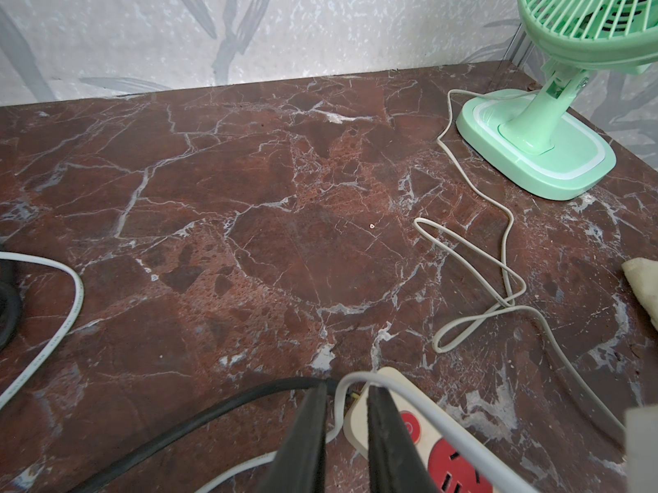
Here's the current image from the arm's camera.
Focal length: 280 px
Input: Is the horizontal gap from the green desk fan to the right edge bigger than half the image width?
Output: no
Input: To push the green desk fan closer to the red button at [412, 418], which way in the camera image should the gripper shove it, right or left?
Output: left
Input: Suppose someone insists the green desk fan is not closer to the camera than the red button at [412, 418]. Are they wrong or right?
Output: right
